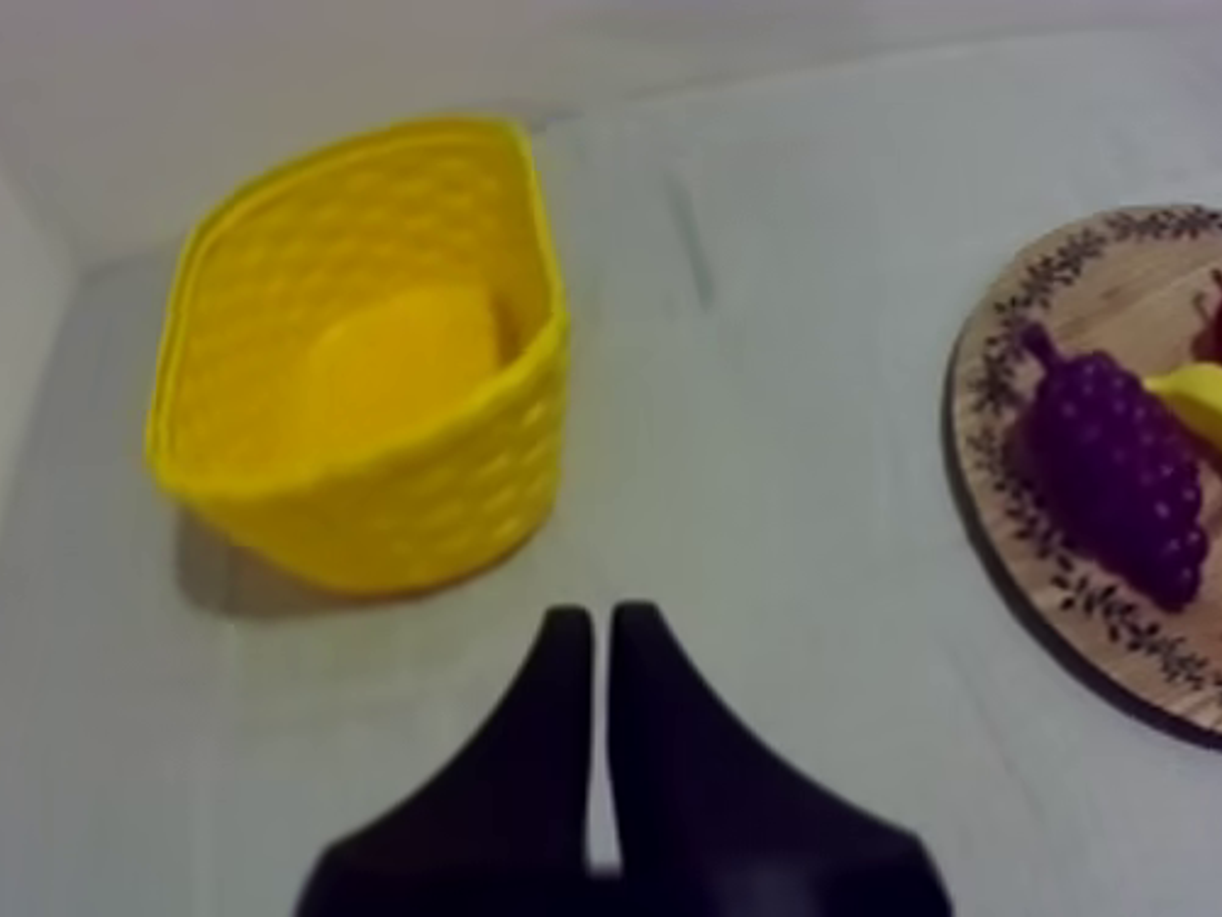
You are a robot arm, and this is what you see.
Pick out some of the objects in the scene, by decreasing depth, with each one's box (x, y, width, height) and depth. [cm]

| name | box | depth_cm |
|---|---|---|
| yellow basket | [146, 117, 420, 478] | 51.9 |
| purple grape bunch | [1022, 324, 188, 288] | 34.3 |

